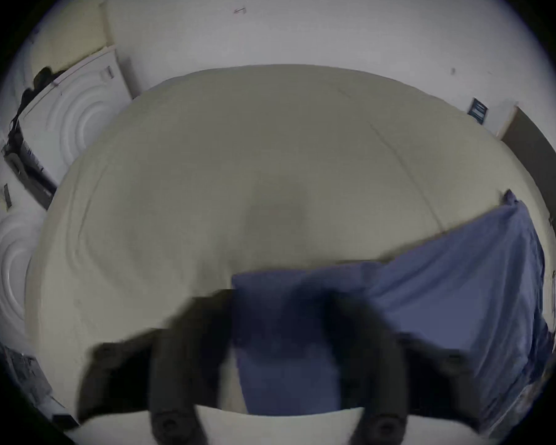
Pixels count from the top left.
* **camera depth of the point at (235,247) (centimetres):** 14.8
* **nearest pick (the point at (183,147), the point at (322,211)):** point at (322,211)
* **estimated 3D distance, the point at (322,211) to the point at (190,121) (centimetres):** 32.3
